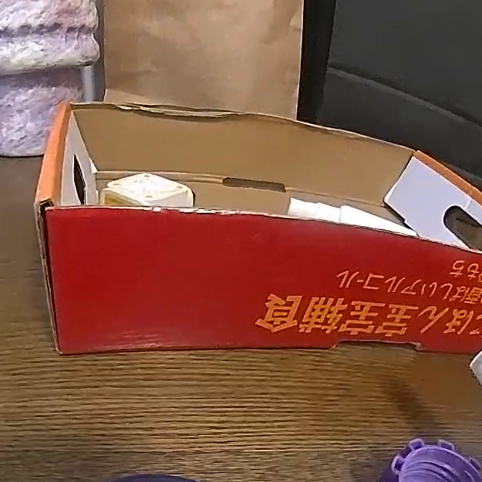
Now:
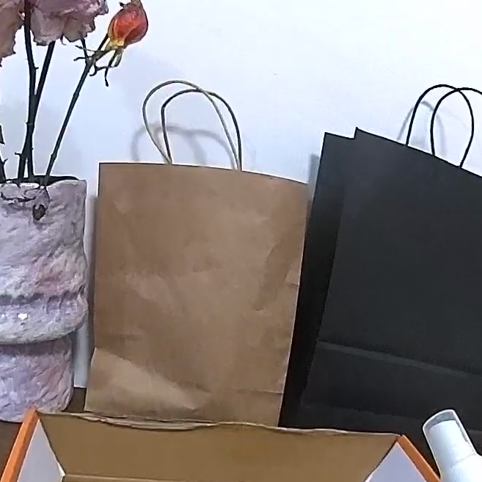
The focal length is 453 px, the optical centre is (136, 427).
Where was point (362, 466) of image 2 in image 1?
[383, 175]
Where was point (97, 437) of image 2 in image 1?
[130, 128]
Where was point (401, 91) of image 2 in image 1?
out of view
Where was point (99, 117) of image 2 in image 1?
out of view
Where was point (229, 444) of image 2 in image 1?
[260, 136]
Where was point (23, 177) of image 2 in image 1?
out of view
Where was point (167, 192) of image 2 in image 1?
out of view
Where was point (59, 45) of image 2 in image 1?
out of view
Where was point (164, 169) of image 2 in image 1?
out of view
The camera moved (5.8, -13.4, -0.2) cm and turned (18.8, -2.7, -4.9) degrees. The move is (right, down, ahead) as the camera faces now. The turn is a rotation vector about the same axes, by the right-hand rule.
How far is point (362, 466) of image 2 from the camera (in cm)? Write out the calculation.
In image 1: (383, 175)
Lens distortion: too large to triangulate
Depth by eye ≈ 37.9 cm
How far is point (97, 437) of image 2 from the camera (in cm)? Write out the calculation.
In image 1: (130, 128)
Lens distortion: too large to triangulate
Depth by eye ≈ 36.0 cm
